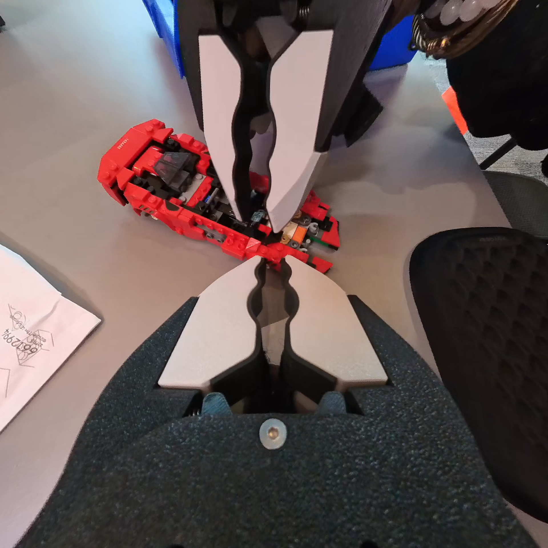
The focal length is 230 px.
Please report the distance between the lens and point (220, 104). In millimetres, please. 120 mm
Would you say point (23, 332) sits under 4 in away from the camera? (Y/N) N
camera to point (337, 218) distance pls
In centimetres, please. 19.4 cm
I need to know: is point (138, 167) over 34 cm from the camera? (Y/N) N
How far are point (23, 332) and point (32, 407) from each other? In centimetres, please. 4.2 cm
